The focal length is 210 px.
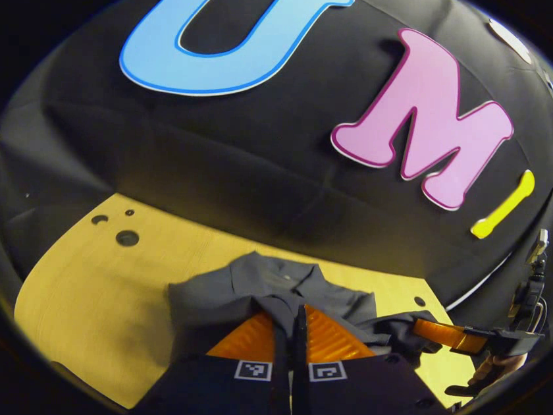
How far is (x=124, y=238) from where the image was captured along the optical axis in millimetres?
379

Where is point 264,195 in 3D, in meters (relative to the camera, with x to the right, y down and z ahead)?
(-0.021, -0.023, 0.371)

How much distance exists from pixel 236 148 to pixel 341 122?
0.526 ft

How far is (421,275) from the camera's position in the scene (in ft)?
1.88

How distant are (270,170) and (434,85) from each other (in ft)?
1.02

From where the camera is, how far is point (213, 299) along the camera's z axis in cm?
32.7

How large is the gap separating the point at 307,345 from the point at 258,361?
1.18 inches

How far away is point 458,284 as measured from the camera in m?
0.61

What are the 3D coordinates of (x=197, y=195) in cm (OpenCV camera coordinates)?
(-15.2, -2.6, 38.6)

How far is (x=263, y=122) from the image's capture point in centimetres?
27.4

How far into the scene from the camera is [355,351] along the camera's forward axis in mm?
71

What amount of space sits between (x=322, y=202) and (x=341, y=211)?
0.05 meters

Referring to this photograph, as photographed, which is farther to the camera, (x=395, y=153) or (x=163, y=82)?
(x=395, y=153)

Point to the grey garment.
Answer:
(240,294)

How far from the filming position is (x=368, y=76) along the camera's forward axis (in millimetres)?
212

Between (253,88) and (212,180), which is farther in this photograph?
(212,180)

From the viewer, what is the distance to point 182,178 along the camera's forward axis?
1.167 ft

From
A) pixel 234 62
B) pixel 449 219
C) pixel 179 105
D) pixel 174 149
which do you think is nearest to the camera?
pixel 234 62
